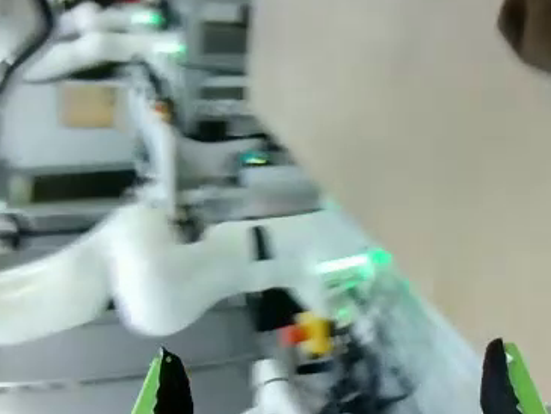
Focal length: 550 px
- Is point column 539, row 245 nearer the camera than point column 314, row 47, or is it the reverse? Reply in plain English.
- Point column 539, row 245 is nearer.
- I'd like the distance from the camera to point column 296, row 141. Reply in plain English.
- 75.8 centimetres from the camera.
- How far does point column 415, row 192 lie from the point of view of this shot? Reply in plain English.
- About 49.5 centimetres from the camera.
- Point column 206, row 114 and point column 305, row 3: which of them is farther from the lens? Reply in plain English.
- Point column 206, row 114 is further.
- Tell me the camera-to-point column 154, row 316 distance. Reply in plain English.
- 70.8 centimetres or so.
